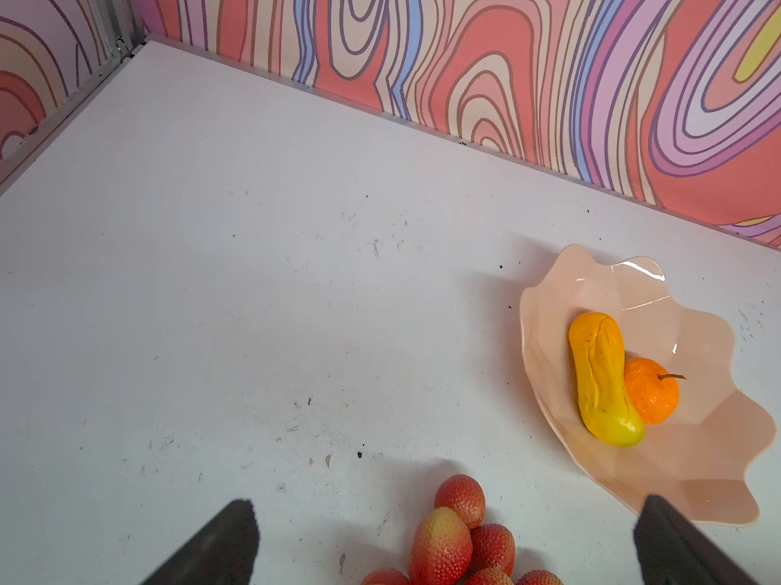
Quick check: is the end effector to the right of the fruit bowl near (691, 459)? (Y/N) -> N
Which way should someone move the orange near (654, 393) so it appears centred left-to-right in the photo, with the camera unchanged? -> left
